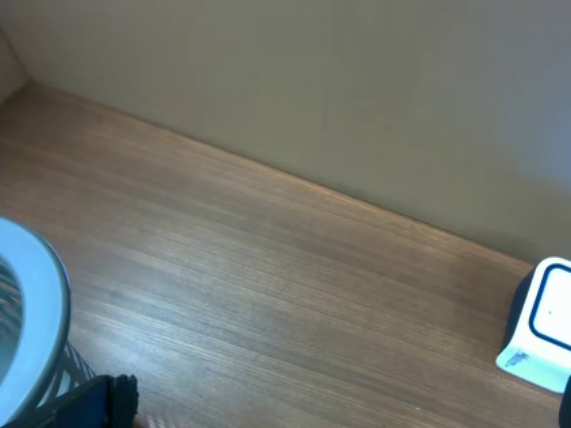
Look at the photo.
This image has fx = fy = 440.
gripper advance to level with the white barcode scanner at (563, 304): 31.9 cm.
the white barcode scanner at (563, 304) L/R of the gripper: Right.
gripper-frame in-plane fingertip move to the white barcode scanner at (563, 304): Right: 23.5 cm, then down: 19.0 cm.
